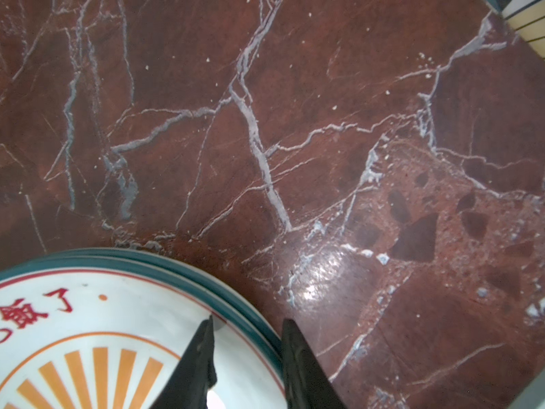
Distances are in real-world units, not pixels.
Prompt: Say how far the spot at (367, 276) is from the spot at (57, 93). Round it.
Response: Approximately 20 cm.

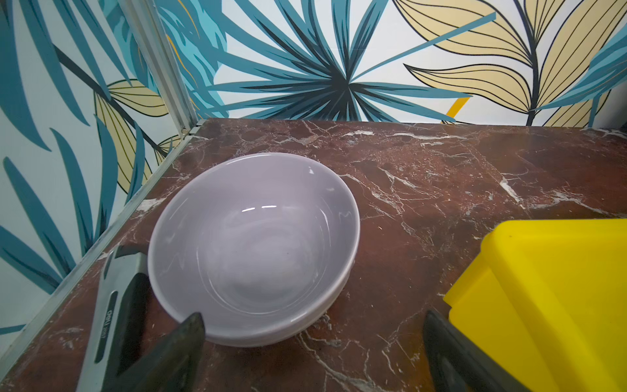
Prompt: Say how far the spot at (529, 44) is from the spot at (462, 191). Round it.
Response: Approximately 27 cm.

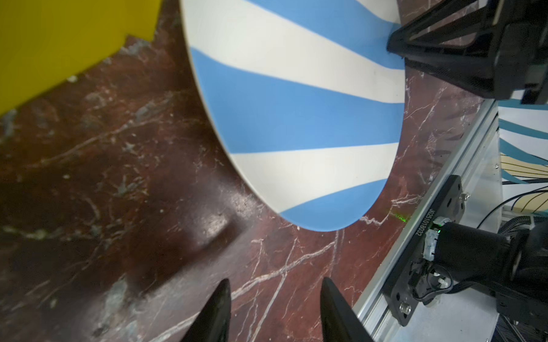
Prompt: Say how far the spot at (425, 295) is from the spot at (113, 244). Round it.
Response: Approximately 33 cm.

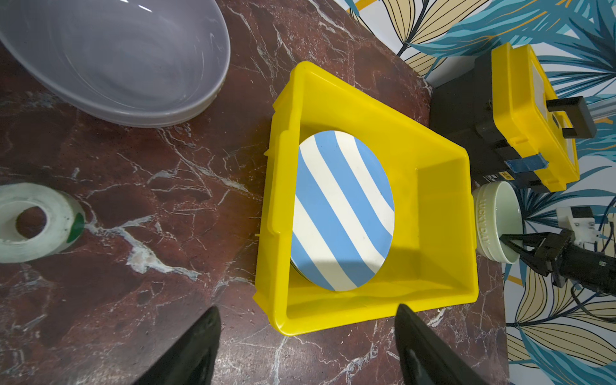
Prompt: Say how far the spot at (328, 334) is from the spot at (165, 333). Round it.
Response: Approximately 21 cm.

